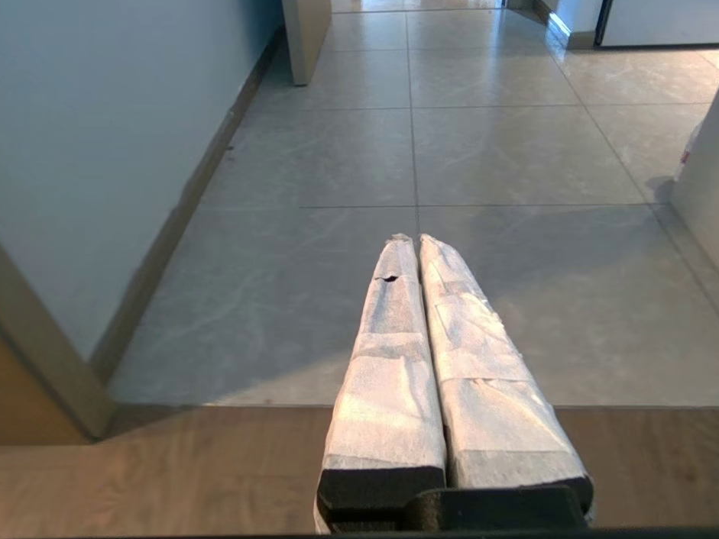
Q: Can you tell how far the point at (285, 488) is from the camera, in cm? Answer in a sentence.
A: The range from the camera to the point at (285, 488) is 76.4 cm.
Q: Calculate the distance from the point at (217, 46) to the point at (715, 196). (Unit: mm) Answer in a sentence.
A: The estimated distance from the point at (715, 196) to the point at (217, 46) is 1411 mm.
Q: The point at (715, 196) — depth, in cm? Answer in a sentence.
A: The point at (715, 196) appears at a camera distance of 109.0 cm.
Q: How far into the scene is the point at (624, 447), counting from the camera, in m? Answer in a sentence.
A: Looking through the camera, the point at (624, 447) is about 0.786 m away.
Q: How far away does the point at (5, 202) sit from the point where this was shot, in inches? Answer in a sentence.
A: From where the picture was taken, the point at (5, 202) is about 27.9 in away.
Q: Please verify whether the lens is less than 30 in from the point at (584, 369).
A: No
